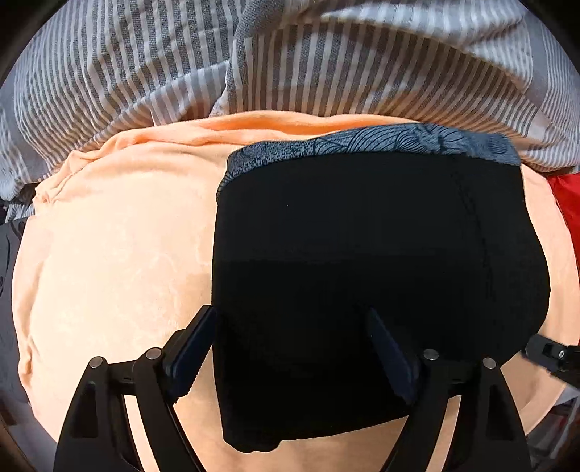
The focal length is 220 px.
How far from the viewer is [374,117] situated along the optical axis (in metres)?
0.199

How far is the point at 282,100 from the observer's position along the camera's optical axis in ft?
0.620

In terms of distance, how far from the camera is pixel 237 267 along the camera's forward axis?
128 millimetres

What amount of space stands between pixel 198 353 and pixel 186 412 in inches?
4.34

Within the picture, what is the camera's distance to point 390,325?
9.0 centimetres

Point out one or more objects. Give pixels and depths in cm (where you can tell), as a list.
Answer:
- black pants [363, 236]: 12.4 cm
- grey-blue patterned band [363, 145]
- peach cloth [127, 236]: 17.5 cm

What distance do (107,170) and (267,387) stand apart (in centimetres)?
27.4

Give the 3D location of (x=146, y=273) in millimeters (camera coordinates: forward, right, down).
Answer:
(168, -128, 23)

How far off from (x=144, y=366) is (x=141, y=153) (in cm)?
21.8

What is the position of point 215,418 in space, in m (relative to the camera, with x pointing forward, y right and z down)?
(0.137, -0.062, 0.139)

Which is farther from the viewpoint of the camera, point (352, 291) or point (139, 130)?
point (139, 130)

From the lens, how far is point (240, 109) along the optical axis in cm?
18.6

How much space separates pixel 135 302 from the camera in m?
0.159

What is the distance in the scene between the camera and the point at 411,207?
0.125 meters

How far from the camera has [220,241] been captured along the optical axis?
13.7 cm

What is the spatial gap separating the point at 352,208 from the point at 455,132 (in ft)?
0.386

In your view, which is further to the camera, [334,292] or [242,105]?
[242,105]

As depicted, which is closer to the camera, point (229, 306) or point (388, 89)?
point (229, 306)
